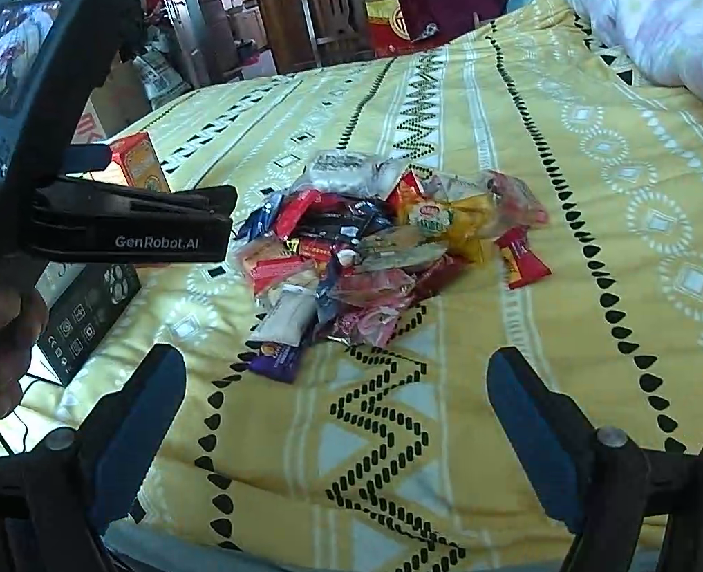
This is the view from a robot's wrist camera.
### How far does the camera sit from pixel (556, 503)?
It's about 7.3 cm away.

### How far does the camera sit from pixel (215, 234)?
It's about 15.9 cm away.

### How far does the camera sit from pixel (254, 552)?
It's about 23.3 cm away.

